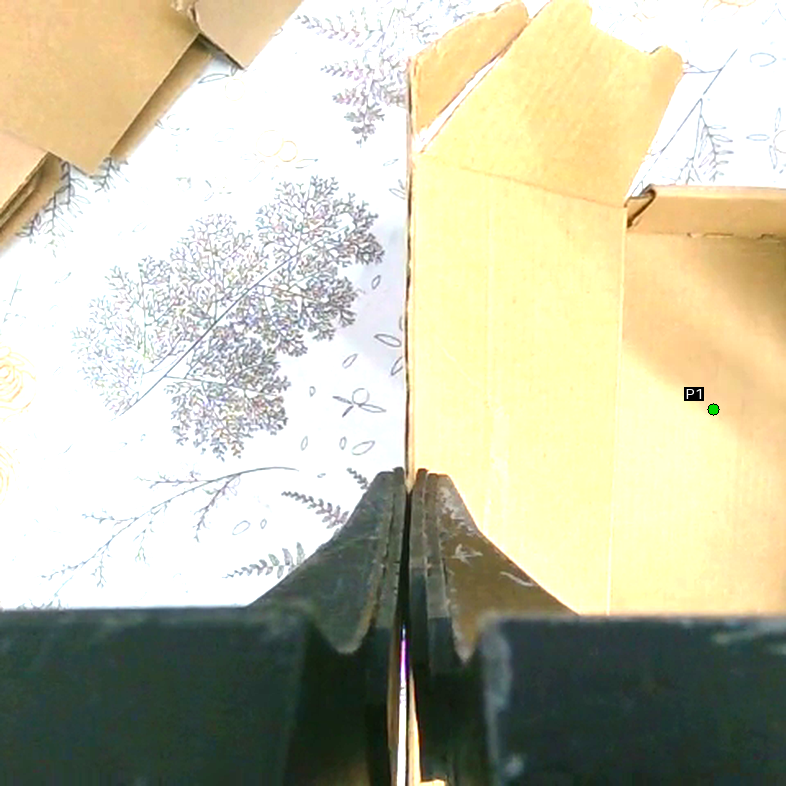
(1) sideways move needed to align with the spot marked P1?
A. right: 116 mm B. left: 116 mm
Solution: A. right: 116 mm
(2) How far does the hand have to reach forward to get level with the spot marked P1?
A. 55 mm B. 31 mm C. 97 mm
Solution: C. 97 mm
